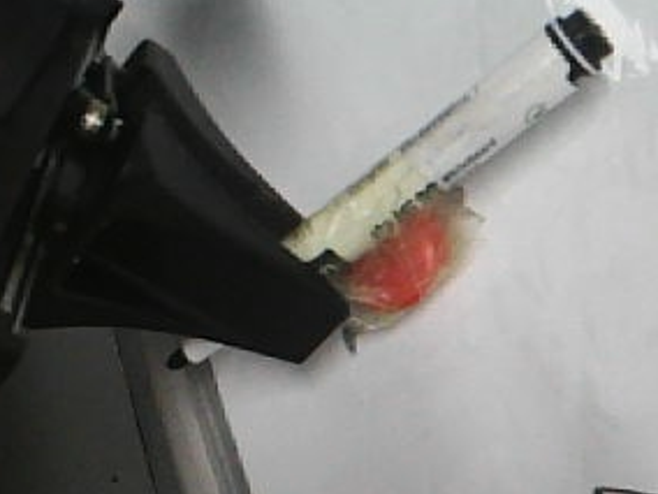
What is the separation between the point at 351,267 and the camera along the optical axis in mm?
272

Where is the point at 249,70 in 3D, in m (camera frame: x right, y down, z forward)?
(-0.024, -0.052, 0.336)

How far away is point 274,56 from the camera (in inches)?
13.03

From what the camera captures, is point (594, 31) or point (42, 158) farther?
point (594, 31)

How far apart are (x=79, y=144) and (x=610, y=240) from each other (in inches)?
4.63

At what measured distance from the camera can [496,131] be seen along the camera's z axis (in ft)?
0.83

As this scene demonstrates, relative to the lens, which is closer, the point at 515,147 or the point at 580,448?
the point at 580,448

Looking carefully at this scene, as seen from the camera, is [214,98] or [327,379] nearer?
[327,379]

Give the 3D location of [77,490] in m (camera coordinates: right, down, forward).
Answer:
(-0.264, 0.255, 1.228)

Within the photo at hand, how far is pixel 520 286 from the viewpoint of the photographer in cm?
26.5

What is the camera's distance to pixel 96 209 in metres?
0.23

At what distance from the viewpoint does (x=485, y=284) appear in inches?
10.66

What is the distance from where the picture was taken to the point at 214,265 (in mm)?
251

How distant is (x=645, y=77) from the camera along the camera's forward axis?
0.26 meters

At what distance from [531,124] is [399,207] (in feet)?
0.12

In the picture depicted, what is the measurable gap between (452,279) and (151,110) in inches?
3.43

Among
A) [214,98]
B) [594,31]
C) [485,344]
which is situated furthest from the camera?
[214,98]

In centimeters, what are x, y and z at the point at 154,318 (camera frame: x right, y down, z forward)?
(-3.9, 1.6, 25.9)

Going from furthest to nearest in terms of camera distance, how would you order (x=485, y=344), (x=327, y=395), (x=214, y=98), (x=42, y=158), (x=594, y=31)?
1. (x=214, y=98)
2. (x=327, y=395)
3. (x=485, y=344)
4. (x=594, y=31)
5. (x=42, y=158)

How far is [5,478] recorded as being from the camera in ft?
4.01

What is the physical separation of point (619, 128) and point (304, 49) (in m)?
0.10

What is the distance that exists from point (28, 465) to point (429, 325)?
1037 millimetres
